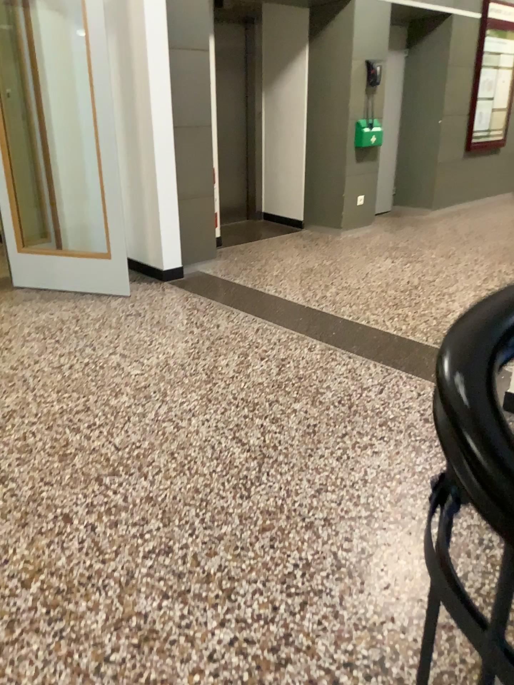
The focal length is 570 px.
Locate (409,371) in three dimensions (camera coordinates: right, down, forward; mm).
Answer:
(774, 186, 2857)

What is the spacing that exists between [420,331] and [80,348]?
195cm

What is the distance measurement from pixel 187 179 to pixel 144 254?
25.7 inches

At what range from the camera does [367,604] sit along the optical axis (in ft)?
5.06

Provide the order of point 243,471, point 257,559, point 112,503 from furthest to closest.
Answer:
point 243,471 → point 112,503 → point 257,559

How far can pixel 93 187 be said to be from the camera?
146 inches

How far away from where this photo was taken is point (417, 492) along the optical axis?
1978 mm

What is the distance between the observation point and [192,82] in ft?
13.4

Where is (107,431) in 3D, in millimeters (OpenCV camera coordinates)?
(-624, 402, 2377)

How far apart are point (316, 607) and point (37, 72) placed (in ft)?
12.4

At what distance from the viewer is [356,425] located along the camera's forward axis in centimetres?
240

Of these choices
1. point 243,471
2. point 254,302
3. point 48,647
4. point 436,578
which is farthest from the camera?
point 254,302

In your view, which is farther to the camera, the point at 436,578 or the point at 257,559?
the point at 257,559

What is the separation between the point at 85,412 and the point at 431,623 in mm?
2033

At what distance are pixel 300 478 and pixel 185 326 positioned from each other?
5.37 ft

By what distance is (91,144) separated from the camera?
358 cm

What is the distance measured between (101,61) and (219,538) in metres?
2.99

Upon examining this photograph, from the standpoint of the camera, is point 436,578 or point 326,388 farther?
point 326,388

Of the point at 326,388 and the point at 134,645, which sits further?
the point at 326,388

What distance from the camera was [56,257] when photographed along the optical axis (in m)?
4.01

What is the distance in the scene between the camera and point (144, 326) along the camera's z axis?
137 inches

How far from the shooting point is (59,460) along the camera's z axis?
7.17 ft

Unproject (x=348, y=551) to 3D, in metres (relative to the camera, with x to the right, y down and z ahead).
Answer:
(0.28, 0.66, 1.73)
